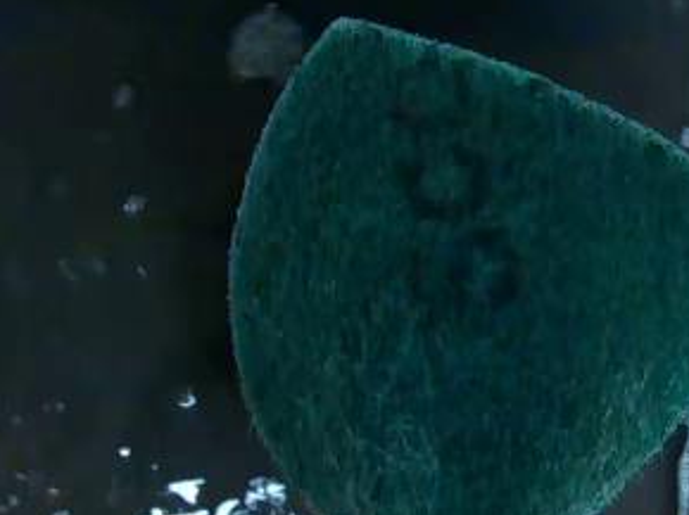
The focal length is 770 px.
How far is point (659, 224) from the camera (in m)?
0.080
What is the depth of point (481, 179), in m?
0.078
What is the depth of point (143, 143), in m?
0.160
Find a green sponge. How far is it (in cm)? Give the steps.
Location: (478, 328)
Edge pixels: (239, 217), (618, 495)
Apparent size = √((618 - 239)² + (495 - 217)²) = 470 px
Actual size ≈ 5.1 cm
Distance from the camera = focal length · actual size / apparent size = 770 · 5.1 / 470 = 8.4 cm
